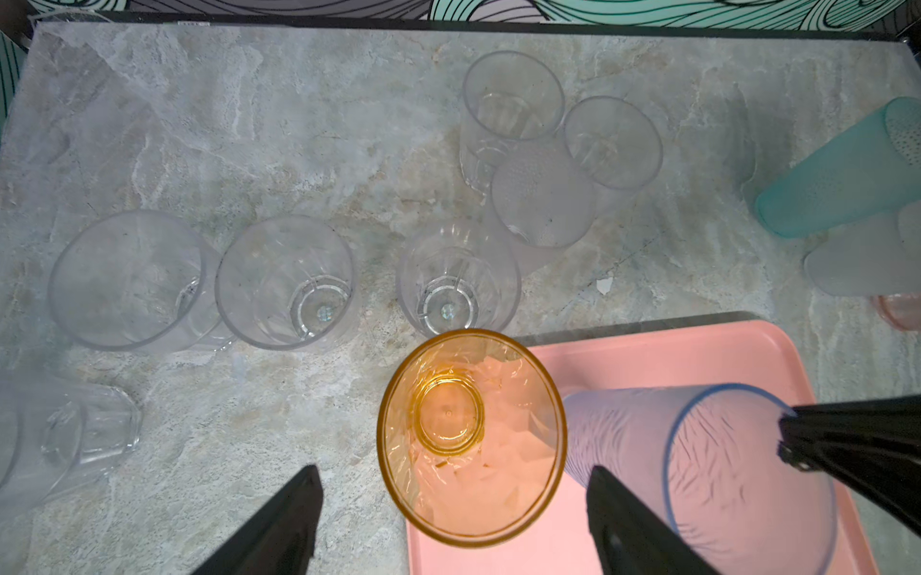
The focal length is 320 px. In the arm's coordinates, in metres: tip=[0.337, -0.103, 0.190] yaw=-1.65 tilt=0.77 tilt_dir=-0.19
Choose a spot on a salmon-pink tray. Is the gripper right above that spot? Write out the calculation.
Salmon-pink tray: pixel (672, 359)
Where the gripper would land: (433, 425)
Offset right in the picture ~ 0.227 m
Offset up in the picture ~ 0.051 m
Picture right, in the arm's axes = (cos(yaw), sin(yaw)) = (cos(-1.65), sin(-1.65)) = (-0.079, -0.997)
Picture up, in the arm's axes = (-sin(yaw), cos(yaw)) = (0.997, -0.079)
Move = offset right * picture right + offset up * picture up = 0.227 * (-0.079, -0.997) + 0.051 * (0.997, -0.079) = (0.033, -0.230) m
Goal = tip + move = (0.337, -0.103) + (0.033, -0.230) = (0.370, -0.333) m
Length of the move = sqrt(0.033**2 + (-0.230)**2) = 0.232 m
Lined up (within 0.02 m)? 0.232 >= 0.02, so no
